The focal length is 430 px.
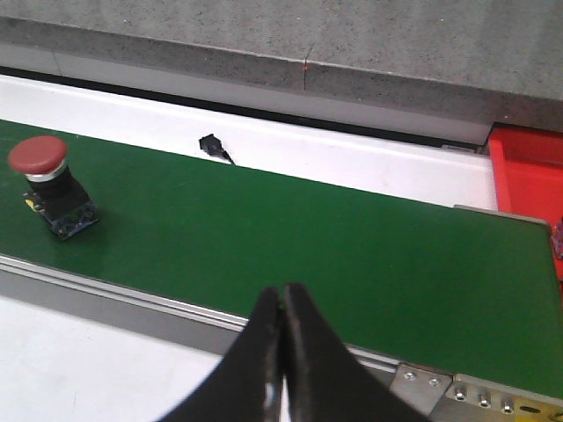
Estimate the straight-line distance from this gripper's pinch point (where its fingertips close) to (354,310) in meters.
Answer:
0.195

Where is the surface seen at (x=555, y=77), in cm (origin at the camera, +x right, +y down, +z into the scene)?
(29.8, -13.3, 47.1)

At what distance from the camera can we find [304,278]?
31.9cm

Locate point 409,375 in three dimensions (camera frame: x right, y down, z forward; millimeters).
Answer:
(83, 112, 279)

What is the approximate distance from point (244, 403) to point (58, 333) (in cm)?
35.5

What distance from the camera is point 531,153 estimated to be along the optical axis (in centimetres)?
50.0

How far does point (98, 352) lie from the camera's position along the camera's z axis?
0.350 m

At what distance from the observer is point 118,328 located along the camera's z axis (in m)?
0.364

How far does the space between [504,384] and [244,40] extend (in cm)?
43.7

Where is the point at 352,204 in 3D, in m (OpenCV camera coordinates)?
(0.063, 0.003, 0.370)

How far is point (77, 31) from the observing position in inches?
21.55

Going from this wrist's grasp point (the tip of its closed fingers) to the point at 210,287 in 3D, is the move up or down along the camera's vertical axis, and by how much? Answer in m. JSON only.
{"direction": "down", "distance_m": 0.031}

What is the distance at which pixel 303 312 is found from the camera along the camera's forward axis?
0.094m

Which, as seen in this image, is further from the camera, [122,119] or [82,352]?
[122,119]

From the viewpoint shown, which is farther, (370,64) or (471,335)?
(370,64)

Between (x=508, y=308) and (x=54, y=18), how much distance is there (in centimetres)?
60.2

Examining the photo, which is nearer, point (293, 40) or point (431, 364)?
point (431, 364)

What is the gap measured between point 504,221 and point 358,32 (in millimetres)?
303

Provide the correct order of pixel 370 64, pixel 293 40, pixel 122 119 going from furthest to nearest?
pixel 122 119, pixel 293 40, pixel 370 64

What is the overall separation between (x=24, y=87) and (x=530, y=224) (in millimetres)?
653

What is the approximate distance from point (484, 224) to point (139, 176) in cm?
29.9

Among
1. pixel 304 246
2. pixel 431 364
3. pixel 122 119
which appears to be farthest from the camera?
pixel 122 119

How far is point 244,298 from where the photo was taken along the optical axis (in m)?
0.306

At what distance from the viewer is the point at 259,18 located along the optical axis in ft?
1.854

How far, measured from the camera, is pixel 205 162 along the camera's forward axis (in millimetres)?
406

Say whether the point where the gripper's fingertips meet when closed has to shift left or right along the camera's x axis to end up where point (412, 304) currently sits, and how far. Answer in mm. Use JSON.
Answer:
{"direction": "right", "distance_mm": 90}

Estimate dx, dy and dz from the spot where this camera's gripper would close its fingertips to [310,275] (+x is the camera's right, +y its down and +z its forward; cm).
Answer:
(2.1, 2.4, 20.4)
